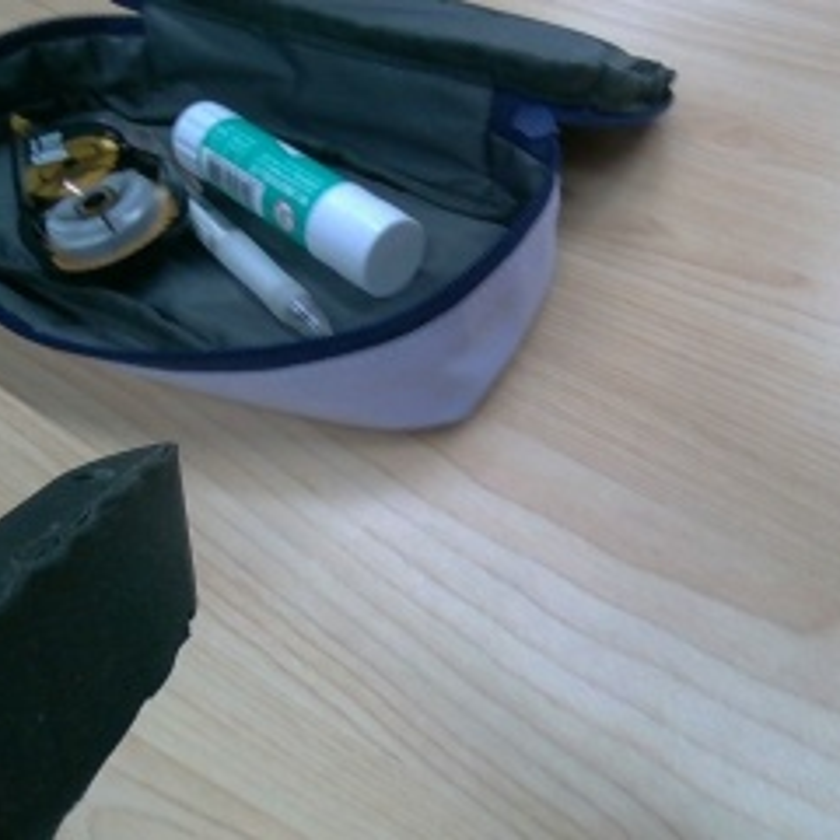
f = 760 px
- Given that the white pen located at (x=257, y=267) won't move, must the small tape roll located at (x=89, y=197) go left or right to reach it?
= right
- Taking the small tape roll located at (x=89, y=197) as the fixed target, in which direction, right or left, must the green-and-white glue stick located at (x=292, y=194) travel within the frame?
= left
- I need the open grey pencil case located at (x=288, y=351) at the small tape roll located at (x=89, y=197). Do I move it left or right in the picture?
= left
